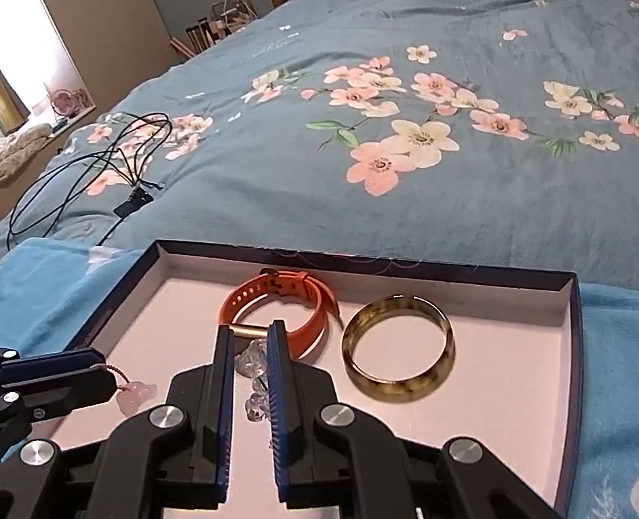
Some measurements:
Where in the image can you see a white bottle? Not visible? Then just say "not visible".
not visible

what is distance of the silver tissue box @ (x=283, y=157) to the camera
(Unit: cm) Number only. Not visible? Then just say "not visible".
not visible

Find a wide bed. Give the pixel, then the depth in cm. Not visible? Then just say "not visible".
(x=481, y=91), 62.0 centimetres

